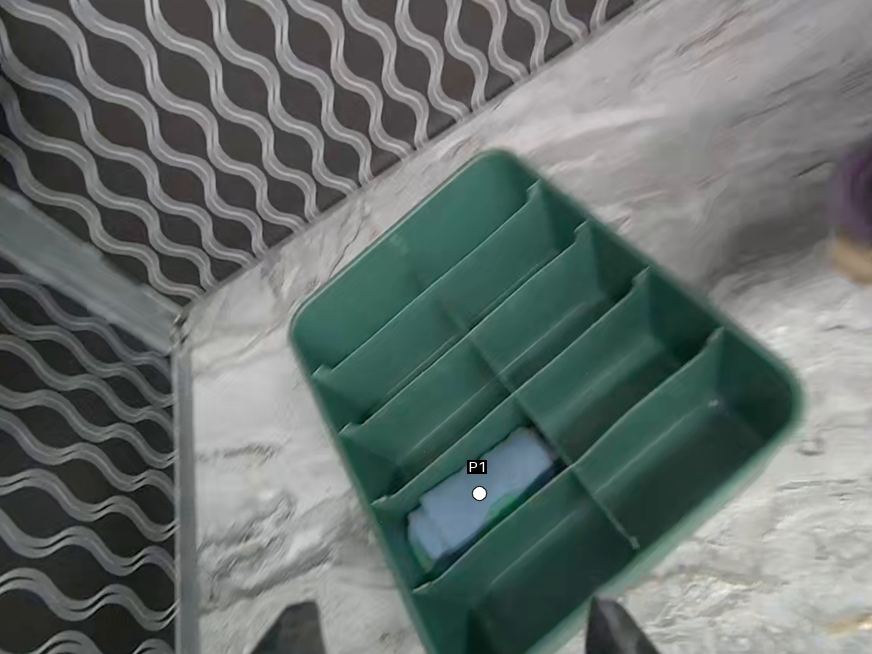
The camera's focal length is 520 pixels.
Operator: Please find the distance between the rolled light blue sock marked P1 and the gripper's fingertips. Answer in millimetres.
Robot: 238
